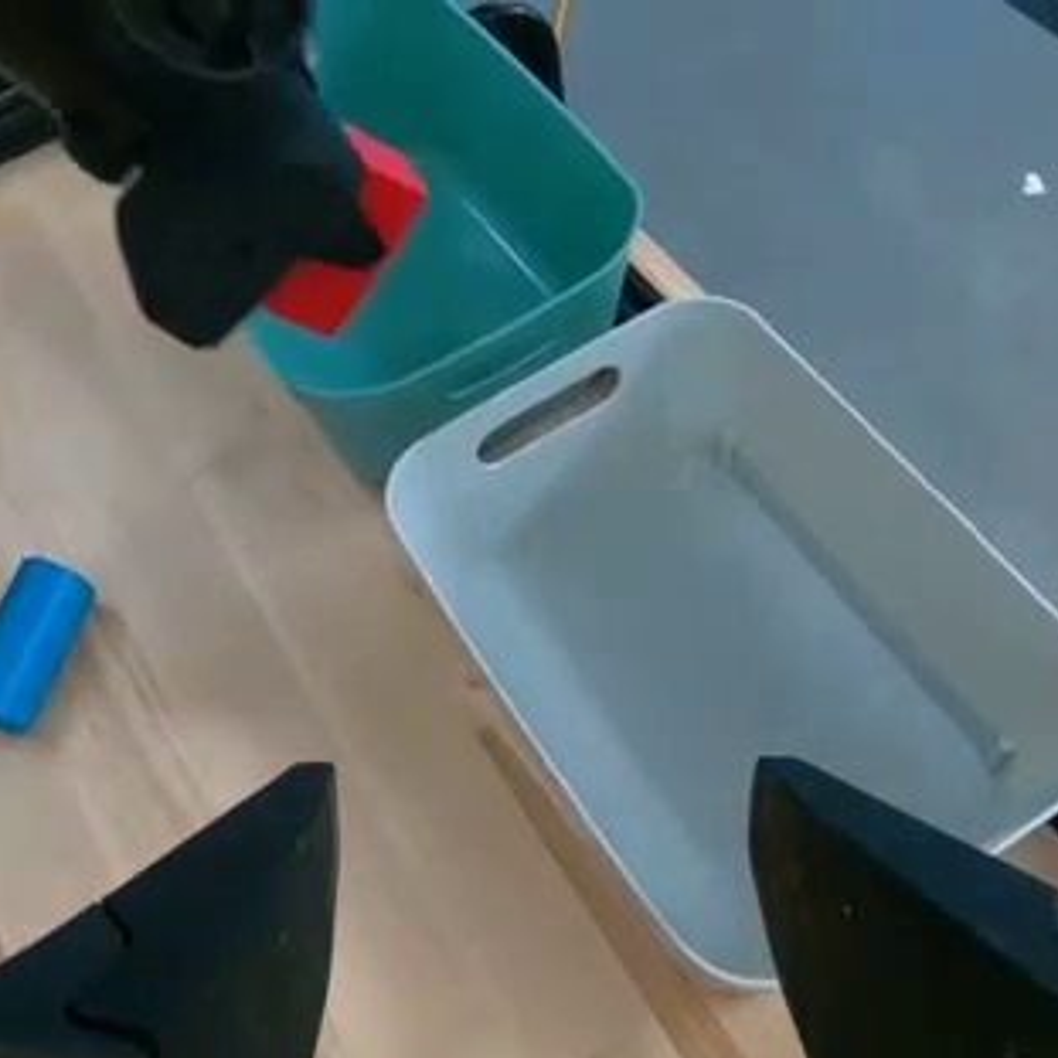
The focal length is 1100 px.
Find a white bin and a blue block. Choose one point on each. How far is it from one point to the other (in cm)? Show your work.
White bin: pixel (722, 593), depth ≈ 40.7 cm
Blue block: pixel (5, 685), depth ≈ 39.9 cm
Offset in the image plane ≈ 26.4 cm
Depth offset = 40.7 − 39.9 = 0.8 cm
Total distance = √(offset in the image plane² + depth offset²) = √(26.4² + 0.8²) = 26.4 cm
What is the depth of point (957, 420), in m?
1.41
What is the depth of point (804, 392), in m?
0.35
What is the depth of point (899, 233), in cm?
156.8
